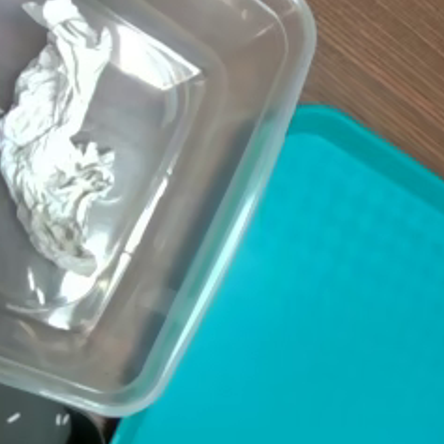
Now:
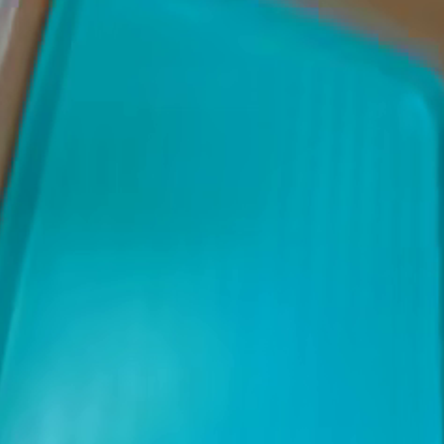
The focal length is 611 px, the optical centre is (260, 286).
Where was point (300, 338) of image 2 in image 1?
out of view
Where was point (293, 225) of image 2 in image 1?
[377, 412]
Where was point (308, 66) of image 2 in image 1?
out of view
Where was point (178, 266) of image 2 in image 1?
out of view
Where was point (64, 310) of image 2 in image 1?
out of view
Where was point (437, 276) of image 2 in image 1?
out of view
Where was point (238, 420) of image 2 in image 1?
out of view
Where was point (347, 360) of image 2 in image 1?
out of view
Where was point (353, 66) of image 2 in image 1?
out of view
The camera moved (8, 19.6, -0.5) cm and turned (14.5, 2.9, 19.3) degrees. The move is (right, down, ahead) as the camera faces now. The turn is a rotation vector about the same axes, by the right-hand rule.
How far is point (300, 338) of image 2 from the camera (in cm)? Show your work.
Same point in image 1: out of view, so can't triangulate
Depth by eye ≈ 37.0 cm
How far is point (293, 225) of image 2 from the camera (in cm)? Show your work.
Same point in image 1: (377, 412)
Lens distortion: small
With the camera's turn undone = (377, 412) rotated by (-14.5, -2.9, -19.3) degrees = (418, 535)
Shift in y = 535 - 225 = 310 px
Pixels from centre = 535 - 286 = 249 px
Depth = (focal length × move down - pixels from centre × move ahead) / shift = (611 × 19.6 - 249 × (-0.5)) / 310 = (11975.6 - (-124.5)) / 310 = 12100.1 / 310 = 39.0 cm
